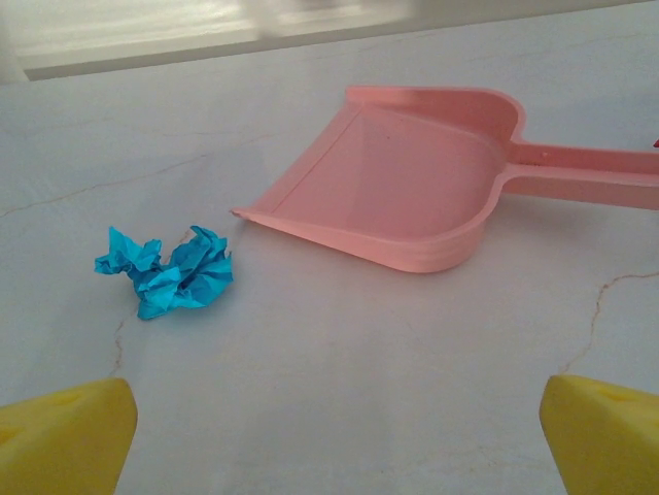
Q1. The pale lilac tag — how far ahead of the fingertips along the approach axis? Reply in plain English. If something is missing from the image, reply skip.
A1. skip

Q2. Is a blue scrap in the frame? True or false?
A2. True

